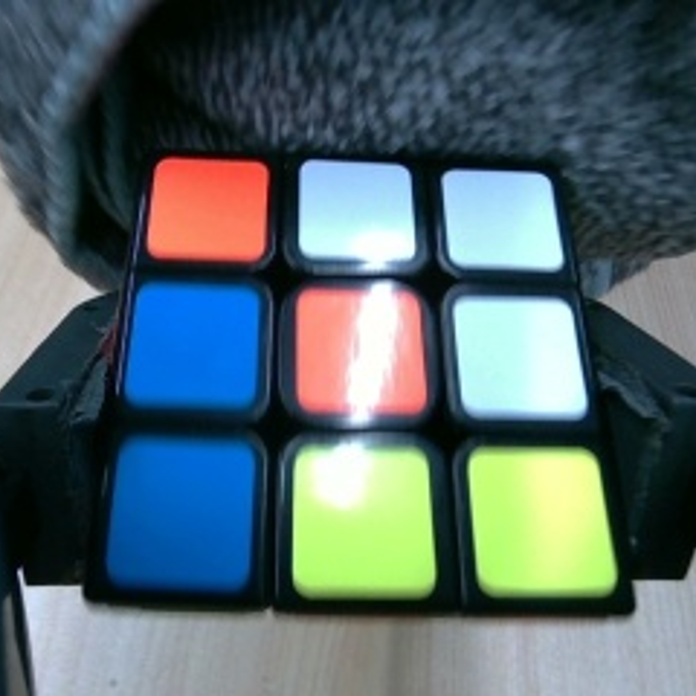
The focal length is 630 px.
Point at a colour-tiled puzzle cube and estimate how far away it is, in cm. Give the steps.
Pixel: (355, 381)
Opposite edges: (110, 380), (591, 390)
Apparent size = √((591 − 110)² + (390 − 380)²) = 481 px
True size ≈ 5.9 cm
Depth = focal length × true size ÷ apparent size = 630 × 5.9 ÷ 481 = 7.7 cm
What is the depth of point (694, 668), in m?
0.159
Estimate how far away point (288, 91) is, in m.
0.096
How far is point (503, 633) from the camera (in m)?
0.170
